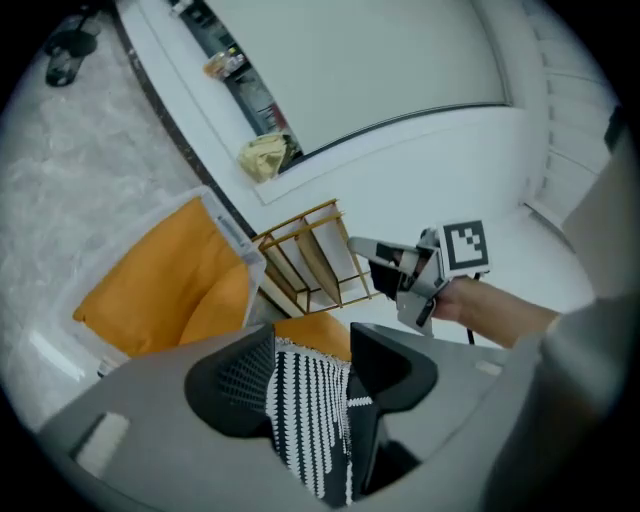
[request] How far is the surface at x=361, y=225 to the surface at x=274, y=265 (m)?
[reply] 0.729 meters.
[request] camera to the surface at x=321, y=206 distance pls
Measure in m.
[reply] 0.871 meters.
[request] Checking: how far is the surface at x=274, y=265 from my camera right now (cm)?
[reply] 118.3 centimeters.
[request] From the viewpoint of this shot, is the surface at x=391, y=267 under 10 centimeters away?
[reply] Nope.
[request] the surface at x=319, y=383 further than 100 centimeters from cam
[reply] Nope.
